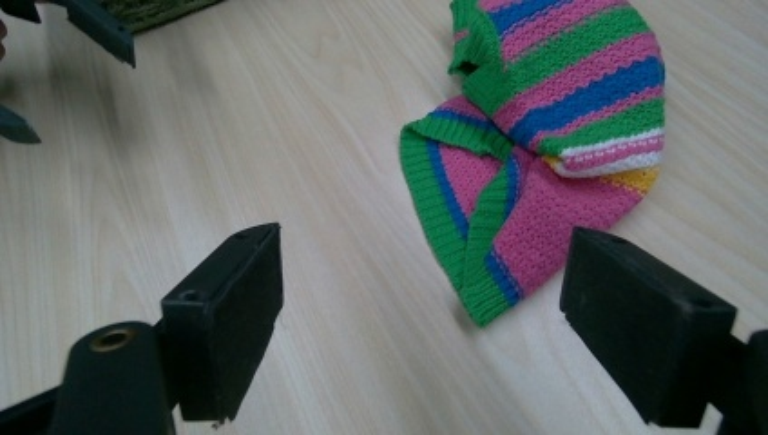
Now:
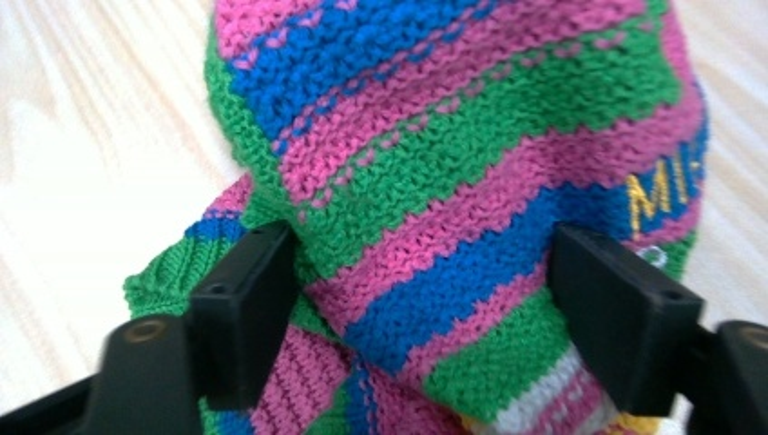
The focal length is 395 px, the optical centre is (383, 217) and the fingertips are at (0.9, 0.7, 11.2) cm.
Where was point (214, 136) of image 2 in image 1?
[431, 75]
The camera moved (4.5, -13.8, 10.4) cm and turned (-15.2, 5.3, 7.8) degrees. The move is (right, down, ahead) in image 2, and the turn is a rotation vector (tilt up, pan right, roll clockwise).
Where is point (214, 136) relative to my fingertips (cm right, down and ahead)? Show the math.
Match in image 1: (431, 75)
Lens distortion: small
With the camera's turn undone = (431, 75) rotated by (15.2, -5.3, -7.8) degrees = (368, -62)
Disparity in y = -62 - 136 = -198 px
Pixels from centre = -62 - 217 = -279 px
Depth = (focal length * move down - pixels from centre * move ahead) / disparity = (395 * (-13.8) - (-279) * 10.4) / (-198) = (-5451 - (-2901.6)) / (-198) = -2549.4 / (-198) = 12.9 cm
Right of the camera = (x - centre x) * depth / focal length = (214 - 383) * 12.9 / 395 = -5.5 cm
Down from the camera = (y - centre y) * depth / focal length = (136 - 217) * 12.9 / 395 = -2.6 cm
From the fingertips = (right, down, depth) - fingertips = (-5.5, -2.6, 12.9) - (0.9, 0.7, 11.2) = (-6.4, -3.3, 1.7) cm
Is that point where the fingertips would close? no
